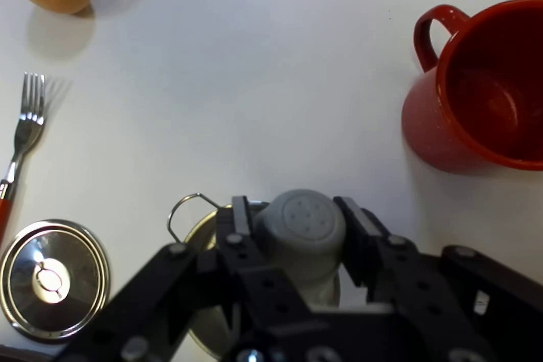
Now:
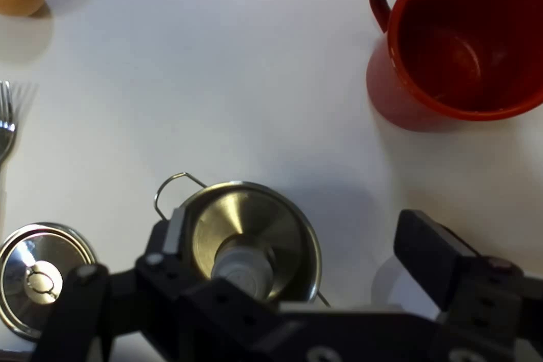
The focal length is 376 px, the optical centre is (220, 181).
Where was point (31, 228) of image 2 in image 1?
[46, 224]
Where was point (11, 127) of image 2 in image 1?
[40, 120]
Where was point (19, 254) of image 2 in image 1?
[31, 248]
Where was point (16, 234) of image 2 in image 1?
[31, 227]
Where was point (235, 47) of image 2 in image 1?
[273, 68]
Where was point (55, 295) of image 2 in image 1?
[60, 295]
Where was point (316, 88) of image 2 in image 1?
[349, 118]
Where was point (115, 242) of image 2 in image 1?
[129, 249]
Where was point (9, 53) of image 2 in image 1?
[48, 48]
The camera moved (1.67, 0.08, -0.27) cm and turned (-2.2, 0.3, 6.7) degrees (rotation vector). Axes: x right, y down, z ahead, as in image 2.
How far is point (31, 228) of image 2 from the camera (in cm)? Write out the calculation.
Same point in image 1: (46, 224)
Lens distortion: small
Without the rotation = (46, 224) rotated by (2.2, -0.3, -6.7) degrees = (50, 230)
Shift in x = 50 - 31 = 19 px
Pixels from centre = 50 - 220 = -170 px
Depth = (focal length * move right - pixels from centre * move ahead) / shift = (376 * 1.67 - (-170) * (-0.27)) / 19 = (627.92 - 45.9) / 19 = 582.02 / 19 = 30.6 cm
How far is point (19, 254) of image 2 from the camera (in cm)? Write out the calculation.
Same point in image 1: (31, 248)
Lens distortion: small
Without the rotation = (31, 248) rotated by (2.2, -0.3, -6.7) degrees = (38, 255)
Shift in x = 38 - 19 = 19 px
Pixels from centre = 38 - 220 = -182 px
Depth = (focal length * move right - pixels from centre * move ahead) / shift = (376 * 1.67 - (-182) * (-0.27)) / 19 = (627.92 - 49.14) / 19 = 578.78 / 19 = 30.5 cm
